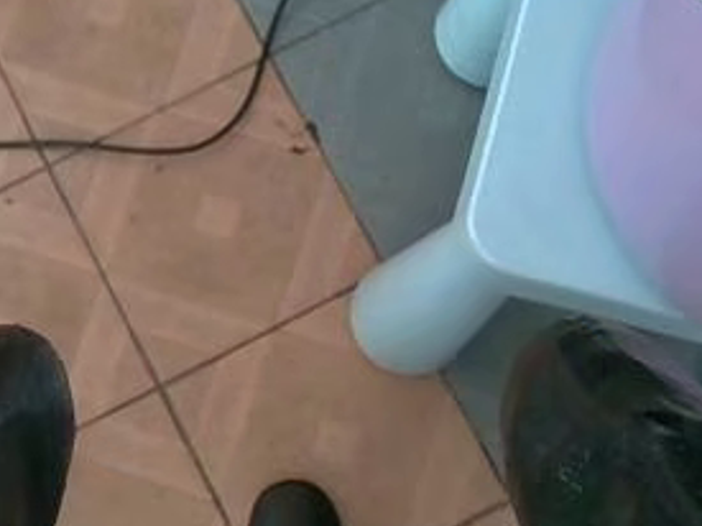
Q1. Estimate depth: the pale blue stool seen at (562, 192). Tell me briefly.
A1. Somewhere near 501 mm.

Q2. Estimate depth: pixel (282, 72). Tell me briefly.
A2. Somewhere near 825 mm.

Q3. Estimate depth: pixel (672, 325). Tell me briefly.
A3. Somewhere near 485 mm.

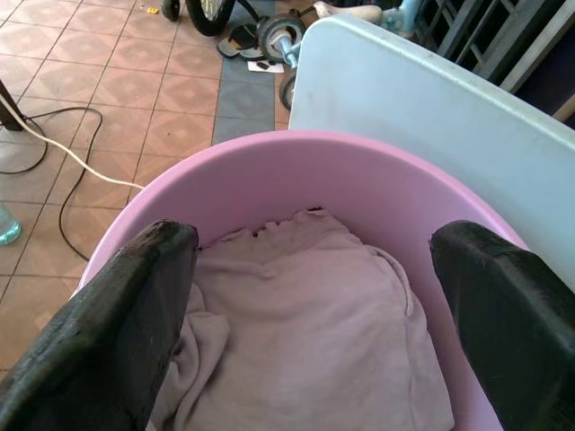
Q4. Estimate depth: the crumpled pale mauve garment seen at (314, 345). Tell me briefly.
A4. Somewhere near 282 mm.

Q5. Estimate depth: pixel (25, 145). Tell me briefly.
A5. Somewhere near 1009 mm.

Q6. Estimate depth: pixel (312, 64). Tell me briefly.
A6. Somewhere near 378 mm.

